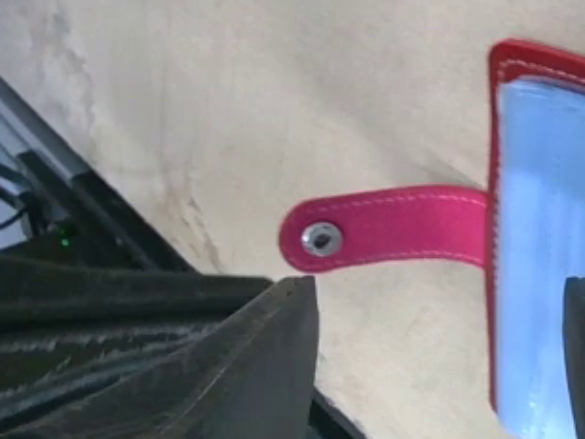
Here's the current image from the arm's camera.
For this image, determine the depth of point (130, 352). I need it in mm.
153 mm

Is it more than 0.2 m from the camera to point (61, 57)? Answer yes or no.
yes

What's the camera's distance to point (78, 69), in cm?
42.1 cm

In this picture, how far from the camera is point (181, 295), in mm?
161 mm

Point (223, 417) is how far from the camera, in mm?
88 mm

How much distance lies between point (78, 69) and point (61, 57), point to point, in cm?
2.3 cm

